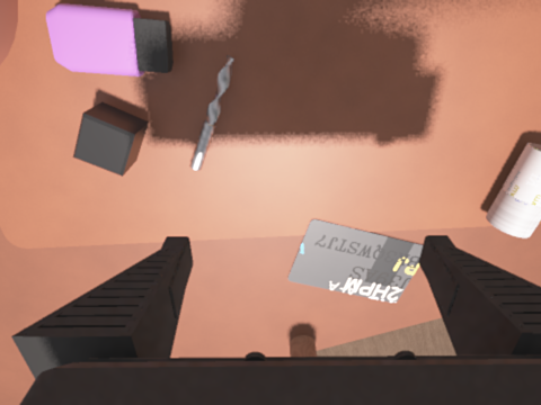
the battery at [531, 189] depth from viewpoint = 19.1 cm
the card at [355, 261] range from camera = 24.2 cm
depth margin the surface at [470, 117] over the surface at [98, 45] = 3.0 cm
front-most of the surface at [223, 255], the plug at [109, 41] = the plug at [109, 41]
camera range to the block at [109, 138] = 17.4 cm
